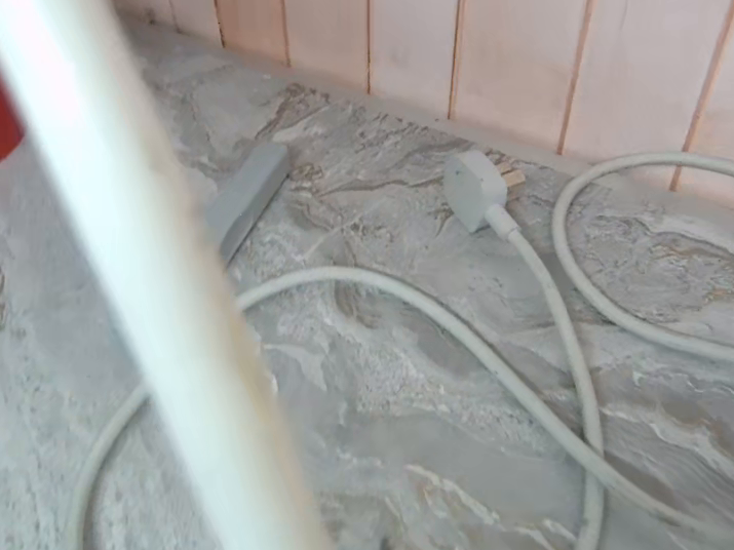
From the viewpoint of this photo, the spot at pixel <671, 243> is 35.9 centimetres away.
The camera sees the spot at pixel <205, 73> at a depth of 48.1 centimetres.
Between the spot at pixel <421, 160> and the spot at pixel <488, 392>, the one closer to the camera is the spot at pixel <488, 392>.
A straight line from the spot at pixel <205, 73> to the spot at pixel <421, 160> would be 17.9 centimetres long.
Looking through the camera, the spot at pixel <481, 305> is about 34.2 centimetres away.
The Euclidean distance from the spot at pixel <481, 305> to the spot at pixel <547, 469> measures 8.2 centimetres.
